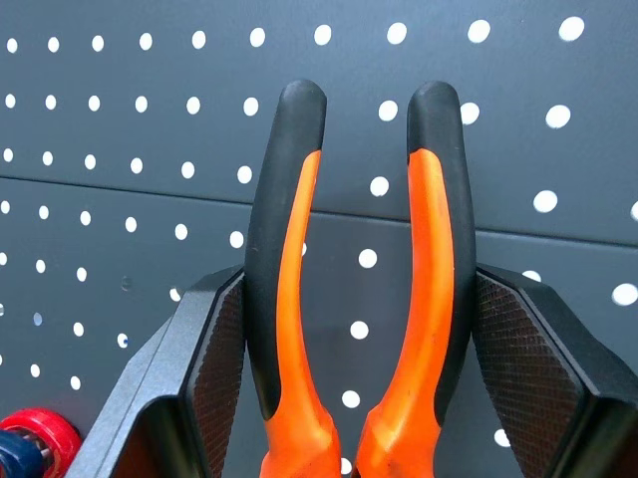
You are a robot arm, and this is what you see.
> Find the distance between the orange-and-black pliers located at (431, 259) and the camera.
8 cm
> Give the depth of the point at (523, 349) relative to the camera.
7 cm
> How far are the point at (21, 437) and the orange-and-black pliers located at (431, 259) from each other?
19 cm
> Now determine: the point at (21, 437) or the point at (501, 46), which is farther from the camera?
the point at (21, 437)
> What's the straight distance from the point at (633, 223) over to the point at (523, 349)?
8 cm
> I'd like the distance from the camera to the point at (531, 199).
13 cm
